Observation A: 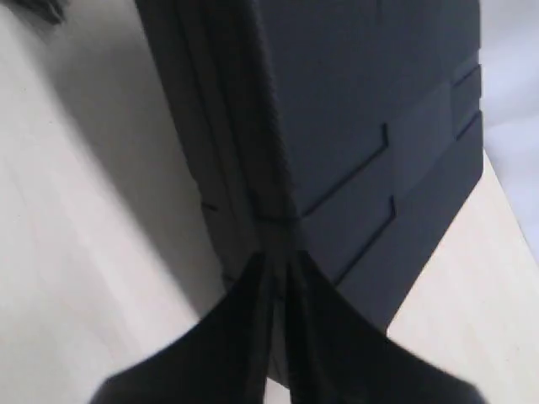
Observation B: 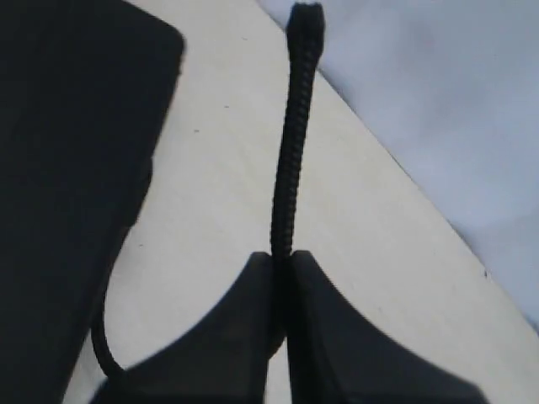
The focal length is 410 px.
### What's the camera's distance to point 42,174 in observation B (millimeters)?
207mm.

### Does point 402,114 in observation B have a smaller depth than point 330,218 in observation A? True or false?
False.

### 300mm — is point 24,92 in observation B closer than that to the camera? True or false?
True.

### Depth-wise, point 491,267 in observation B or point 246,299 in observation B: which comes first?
Point 246,299 in observation B.

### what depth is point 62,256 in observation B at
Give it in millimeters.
196mm.

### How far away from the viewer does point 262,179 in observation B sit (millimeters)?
361mm.

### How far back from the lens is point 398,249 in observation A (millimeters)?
202mm.

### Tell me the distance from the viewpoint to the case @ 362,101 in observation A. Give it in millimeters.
164mm.

